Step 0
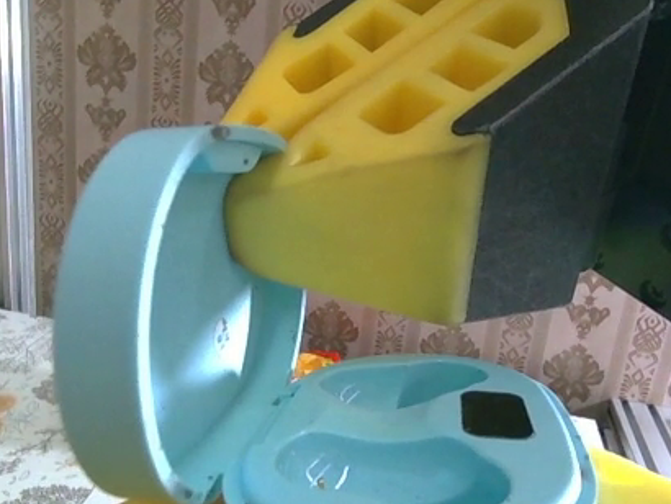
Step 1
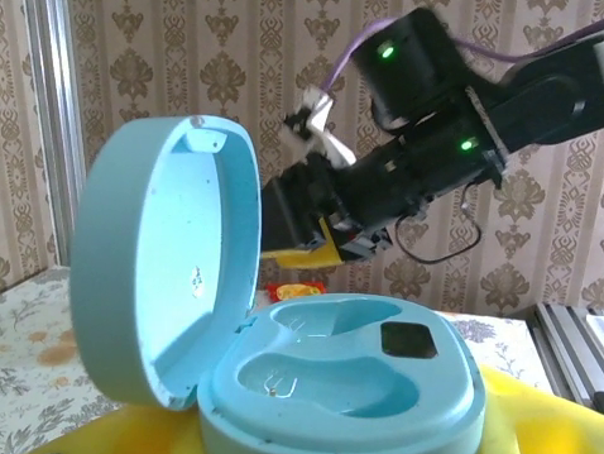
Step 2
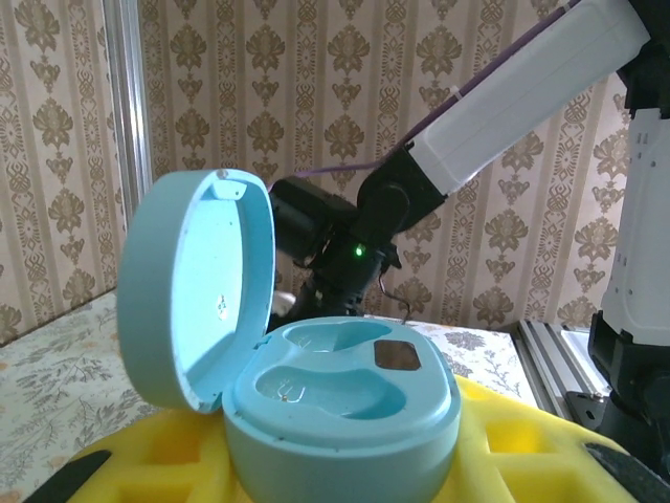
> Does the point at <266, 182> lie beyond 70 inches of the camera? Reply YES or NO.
NO
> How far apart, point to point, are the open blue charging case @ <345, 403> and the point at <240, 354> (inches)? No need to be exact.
Estimated: 1 inch.
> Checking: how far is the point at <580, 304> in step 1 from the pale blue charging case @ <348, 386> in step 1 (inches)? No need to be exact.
28 inches
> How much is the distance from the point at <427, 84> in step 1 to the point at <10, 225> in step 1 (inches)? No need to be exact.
My estimate is 25 inches.
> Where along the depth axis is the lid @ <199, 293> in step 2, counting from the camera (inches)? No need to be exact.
I'd estimate 3 inches.
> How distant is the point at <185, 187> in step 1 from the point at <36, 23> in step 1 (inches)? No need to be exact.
About 30 inches, straight-line.
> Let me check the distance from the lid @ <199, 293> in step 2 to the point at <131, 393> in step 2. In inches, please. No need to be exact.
Approximately 19 inches.
